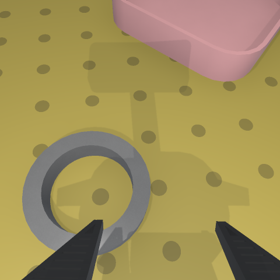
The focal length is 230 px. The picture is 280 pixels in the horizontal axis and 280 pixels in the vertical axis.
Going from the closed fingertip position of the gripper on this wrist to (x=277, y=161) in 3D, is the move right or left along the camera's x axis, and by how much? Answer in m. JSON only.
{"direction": "right", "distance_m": 0.132}

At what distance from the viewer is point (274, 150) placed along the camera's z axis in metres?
0.243

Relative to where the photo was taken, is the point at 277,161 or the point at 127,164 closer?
the point at 127,164

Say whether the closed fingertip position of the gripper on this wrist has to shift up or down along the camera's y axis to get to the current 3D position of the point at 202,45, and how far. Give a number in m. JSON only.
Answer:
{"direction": "up", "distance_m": 0.151}

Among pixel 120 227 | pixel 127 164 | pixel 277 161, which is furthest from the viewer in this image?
pixel 277 161

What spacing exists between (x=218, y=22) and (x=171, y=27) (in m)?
0.109

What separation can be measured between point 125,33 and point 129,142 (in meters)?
0.168

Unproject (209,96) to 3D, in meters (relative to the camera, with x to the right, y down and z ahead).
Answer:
(0.082, -0.051, 0.273)

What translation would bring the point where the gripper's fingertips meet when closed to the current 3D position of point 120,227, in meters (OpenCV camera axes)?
(-0.026, 0.022, 0.054)

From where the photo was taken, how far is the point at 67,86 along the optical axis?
10.72 inches

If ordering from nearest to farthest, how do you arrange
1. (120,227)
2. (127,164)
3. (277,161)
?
(120,227)
(127,164)
(277,161)

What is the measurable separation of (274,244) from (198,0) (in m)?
0.341

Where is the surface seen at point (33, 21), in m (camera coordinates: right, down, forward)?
(-0.148, -0.165, 0.323)

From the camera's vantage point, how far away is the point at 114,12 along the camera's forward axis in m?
0.312

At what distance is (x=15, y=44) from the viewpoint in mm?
301

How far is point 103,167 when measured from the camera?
8.97 inches

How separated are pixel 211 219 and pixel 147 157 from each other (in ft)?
0.271

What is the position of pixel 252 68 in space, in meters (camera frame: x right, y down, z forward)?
(0.144, -0.091, 0.296)

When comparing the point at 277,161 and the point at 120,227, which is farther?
the point at 277,161

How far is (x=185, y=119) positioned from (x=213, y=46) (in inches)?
3.35

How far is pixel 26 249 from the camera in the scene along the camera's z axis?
19.3cm

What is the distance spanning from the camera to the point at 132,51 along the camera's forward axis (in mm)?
303

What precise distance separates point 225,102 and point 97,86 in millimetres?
151

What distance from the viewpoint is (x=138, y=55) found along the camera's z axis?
0.300 meters

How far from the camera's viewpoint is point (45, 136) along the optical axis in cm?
24.1

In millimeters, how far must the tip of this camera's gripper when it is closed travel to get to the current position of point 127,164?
85
